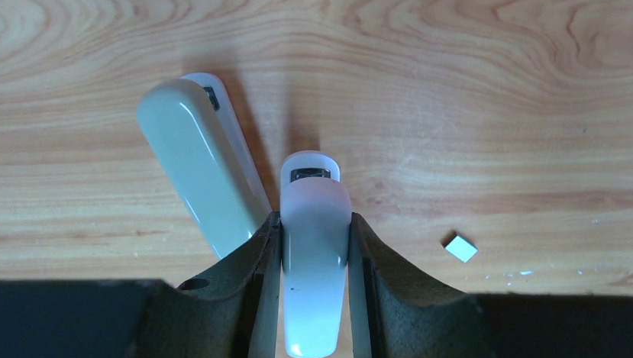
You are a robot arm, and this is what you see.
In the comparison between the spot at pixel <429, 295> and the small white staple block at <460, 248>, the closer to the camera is the spot at pixel <429, 295>.
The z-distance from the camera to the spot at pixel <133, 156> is one hundred ninety-one millimetres.
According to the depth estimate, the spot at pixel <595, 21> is one hundred sixty-eight millimetres from the camera.
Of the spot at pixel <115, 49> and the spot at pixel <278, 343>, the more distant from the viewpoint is the spot at pixel <278, 343>.
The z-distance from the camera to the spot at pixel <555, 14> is one hundred sixty-seven millimetres.
